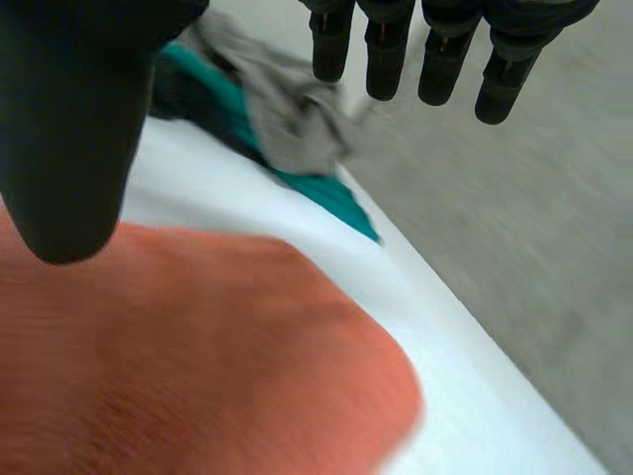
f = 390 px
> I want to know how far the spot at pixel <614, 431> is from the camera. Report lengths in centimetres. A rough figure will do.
I'd estimate 51 centimetres.
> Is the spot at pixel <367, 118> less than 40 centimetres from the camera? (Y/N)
N
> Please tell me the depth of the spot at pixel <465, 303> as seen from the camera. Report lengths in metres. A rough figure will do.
Around 0.67 metres.
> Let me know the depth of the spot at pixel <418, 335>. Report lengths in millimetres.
Approximately 436 millimetres.
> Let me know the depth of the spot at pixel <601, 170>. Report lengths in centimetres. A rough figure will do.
Estimated at 57 centimetres.
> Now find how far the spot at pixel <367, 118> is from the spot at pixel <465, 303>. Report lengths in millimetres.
Roughly 474 millimetres.
